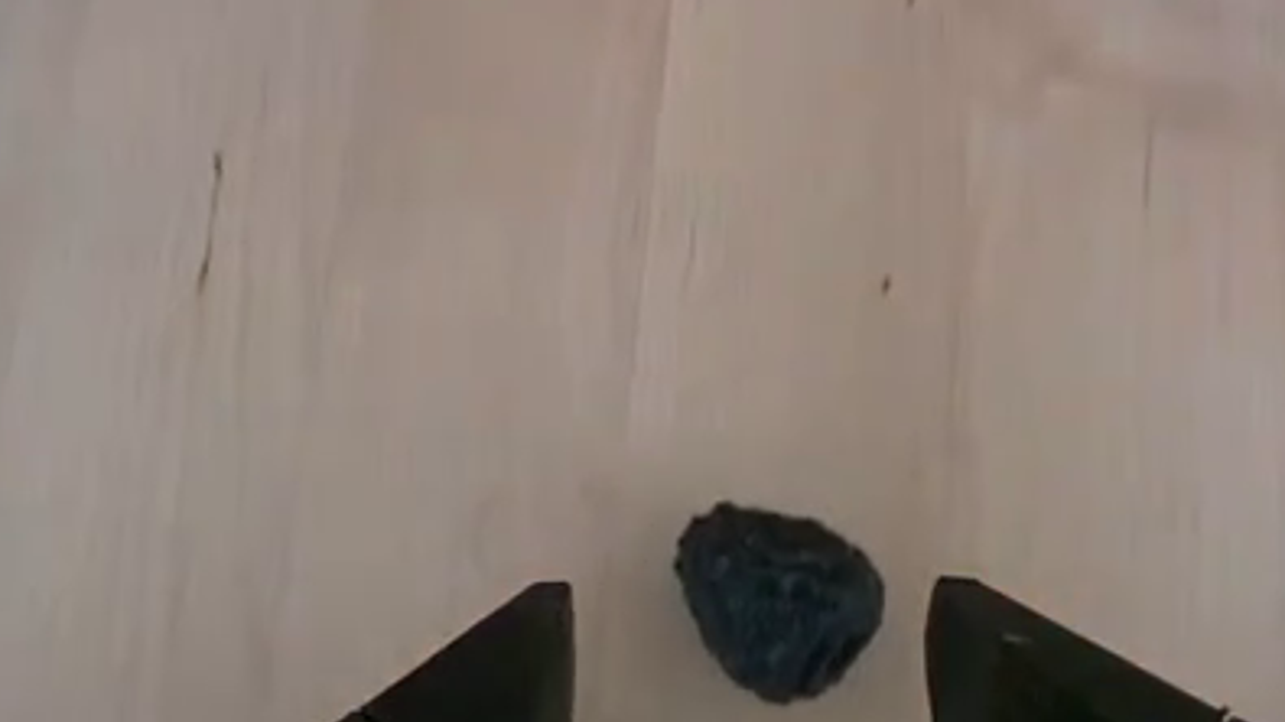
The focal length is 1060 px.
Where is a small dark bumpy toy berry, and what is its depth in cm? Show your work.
Position in the image: (779, 603)
Edges: (697, 515), (851, 669)
Size in the image = sqrt((851 - 697)**2 + (669 - 515)**2) = 218 px
True size ~ 2.8 cm
Distance from the camera = focal length * true size / size in the image = 1060 * 2.8 / 218 = 13.6 cm
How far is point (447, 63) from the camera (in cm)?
16.6
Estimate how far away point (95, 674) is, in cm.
14.9
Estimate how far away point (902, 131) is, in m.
0.163
